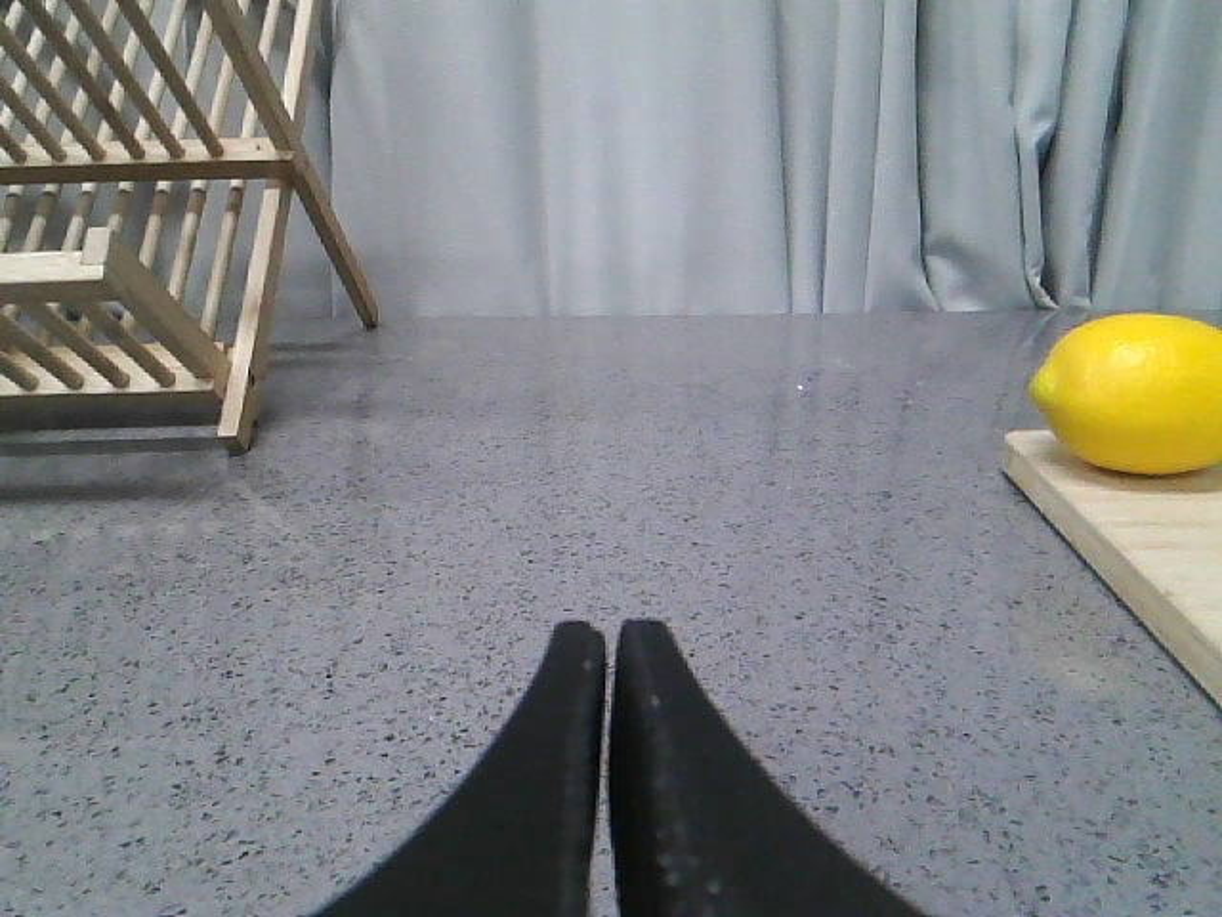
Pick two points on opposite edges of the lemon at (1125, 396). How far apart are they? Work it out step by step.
Actual size ≈ 6.2 cm
Edge pixels: (1125, 314), (1125, 470)
Size in the image = 470 − 314 = 156 px
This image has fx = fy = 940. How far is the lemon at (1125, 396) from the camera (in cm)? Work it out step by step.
Distance from the camera = focal length × actual size ÷ size in the image = 940 × 6.2 ÷ 156 = 37.4 cm
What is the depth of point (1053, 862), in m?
0.222
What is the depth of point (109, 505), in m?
0.433
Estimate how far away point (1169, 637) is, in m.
0.297
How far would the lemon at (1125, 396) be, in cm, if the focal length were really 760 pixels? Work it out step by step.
Distance from the camera = focal length × actual size ÷ size in the image = 760 × 6.2 ÷ 156 = 30.2 cm
